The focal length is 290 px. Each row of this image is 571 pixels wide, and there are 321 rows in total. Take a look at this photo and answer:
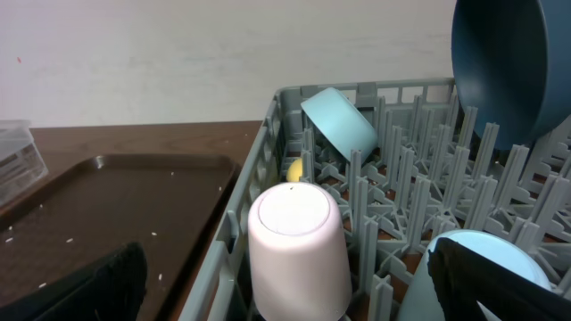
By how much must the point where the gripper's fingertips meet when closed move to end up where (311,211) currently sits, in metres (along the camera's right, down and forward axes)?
(0.018, -0.003, 0.078)

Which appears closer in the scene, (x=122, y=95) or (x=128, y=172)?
(x=128, y=172)

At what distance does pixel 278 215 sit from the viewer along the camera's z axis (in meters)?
0.17

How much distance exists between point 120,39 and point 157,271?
501mm

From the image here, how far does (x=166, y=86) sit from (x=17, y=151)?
280 mm

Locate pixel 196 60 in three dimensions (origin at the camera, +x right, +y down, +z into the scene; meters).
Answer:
(-0.174, -0.201, 0.586)

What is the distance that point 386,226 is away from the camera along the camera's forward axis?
31.0 centimetres

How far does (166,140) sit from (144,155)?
0.08 m

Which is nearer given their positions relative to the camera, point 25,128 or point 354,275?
point 354,275

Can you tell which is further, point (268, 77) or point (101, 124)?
point (101, 124)

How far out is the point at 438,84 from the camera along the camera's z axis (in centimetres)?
46.1

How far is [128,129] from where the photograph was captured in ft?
2.18

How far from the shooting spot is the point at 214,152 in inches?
20.77

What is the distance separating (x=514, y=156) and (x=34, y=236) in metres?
0.57

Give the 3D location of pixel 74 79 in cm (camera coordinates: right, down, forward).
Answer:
(-47.0, -17.9, 64.7)

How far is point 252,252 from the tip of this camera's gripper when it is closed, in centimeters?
8.0

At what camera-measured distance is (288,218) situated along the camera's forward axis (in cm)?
17.1

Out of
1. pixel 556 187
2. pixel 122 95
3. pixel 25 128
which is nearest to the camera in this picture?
pixel 556 187

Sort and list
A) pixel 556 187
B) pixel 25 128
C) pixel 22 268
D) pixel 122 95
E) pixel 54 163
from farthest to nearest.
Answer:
pixel 122 95, pixel 54 163, pixel 25 128, pixel 22 268, pixel 556 187

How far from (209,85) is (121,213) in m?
0.32

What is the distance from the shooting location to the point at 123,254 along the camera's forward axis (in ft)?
0.27

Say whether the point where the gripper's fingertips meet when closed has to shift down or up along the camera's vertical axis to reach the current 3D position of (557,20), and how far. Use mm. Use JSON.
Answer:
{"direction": "up", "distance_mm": 142}

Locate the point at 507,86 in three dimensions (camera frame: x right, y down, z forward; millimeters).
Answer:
(282, -92, 360)

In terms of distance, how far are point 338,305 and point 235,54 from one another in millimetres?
508

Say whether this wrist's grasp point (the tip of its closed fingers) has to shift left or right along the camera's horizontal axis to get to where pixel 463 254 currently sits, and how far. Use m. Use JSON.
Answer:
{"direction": "right", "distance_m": 0.051}

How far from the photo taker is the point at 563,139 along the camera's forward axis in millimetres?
404

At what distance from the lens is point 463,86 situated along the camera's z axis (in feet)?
1.29
